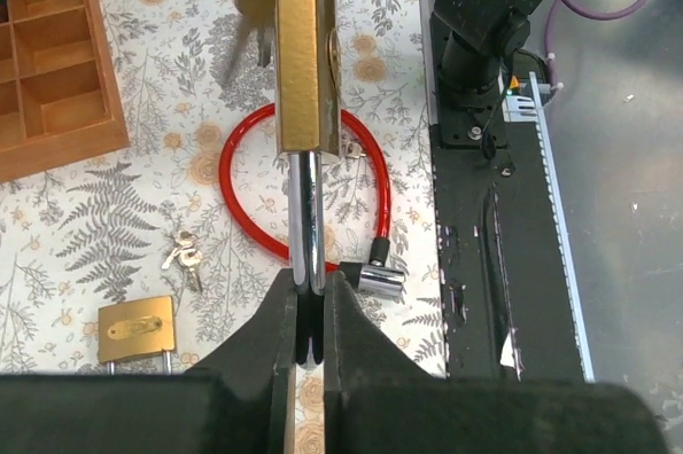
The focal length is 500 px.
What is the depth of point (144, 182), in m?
0.52
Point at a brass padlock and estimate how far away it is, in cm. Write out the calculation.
Pixel: (136, 323)
Opposite edges: (99, 334), (175, 334)
Apparent size = 175 - 99 = 76 px
Real size ≈ 6.7 cm
Depth = focal length × real size / apparent size = 500 × 6.7 / 76 = 44.1 cm
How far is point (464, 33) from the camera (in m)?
0.46
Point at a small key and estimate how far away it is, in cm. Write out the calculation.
Pixel: (189, 258)
Opposite edges: (189, 284), (190, 247)
Apparent size = √((190 - 189)² + (284 - 247)²) = 37 px
Real size ≈ 3.6 cm
Depth = focal length × real size / apparent size = 500 × 3.6 / 37 = 48.6 cm
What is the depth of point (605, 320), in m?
0.45
